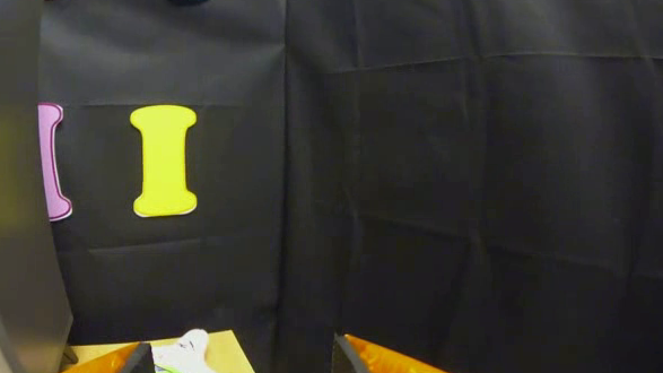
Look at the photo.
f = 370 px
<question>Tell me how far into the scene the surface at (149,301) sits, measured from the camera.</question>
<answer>0.788 metres.</answer>
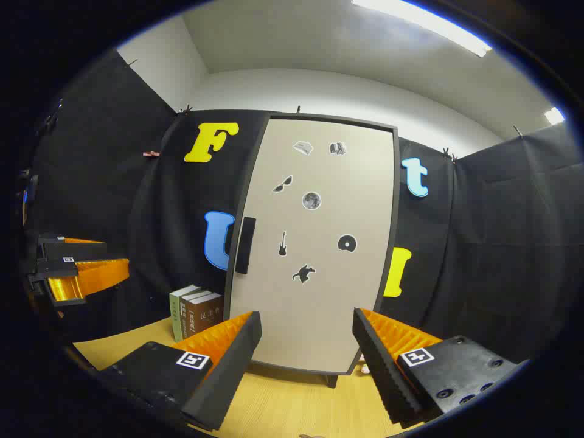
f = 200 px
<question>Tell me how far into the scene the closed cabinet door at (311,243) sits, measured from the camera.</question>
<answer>0.437 metres.</answer>
